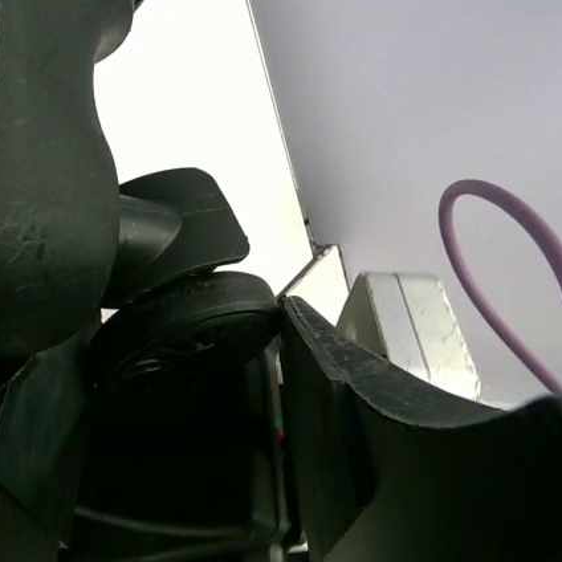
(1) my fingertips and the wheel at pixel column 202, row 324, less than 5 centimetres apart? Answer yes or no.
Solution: yes
